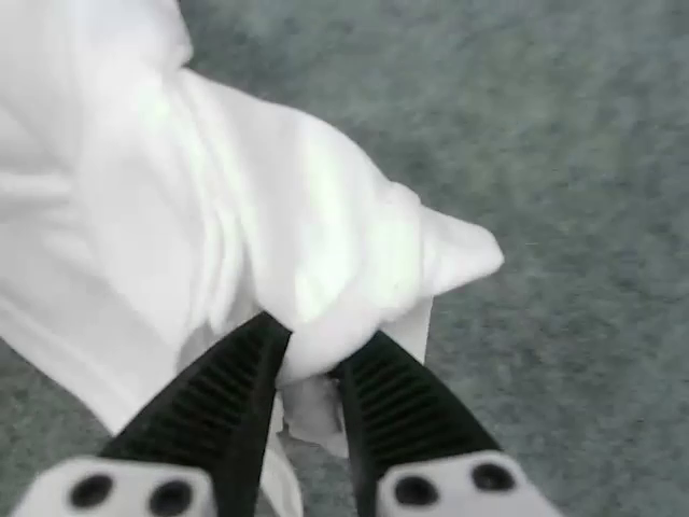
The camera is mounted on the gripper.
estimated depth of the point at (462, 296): 173 mm
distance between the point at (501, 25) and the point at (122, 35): 106 mm
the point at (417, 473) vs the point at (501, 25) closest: the point at (417, 473)
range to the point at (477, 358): 181 mm
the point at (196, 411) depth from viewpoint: 90 mm
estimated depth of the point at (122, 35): 116 mm
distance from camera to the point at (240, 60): 143 mm
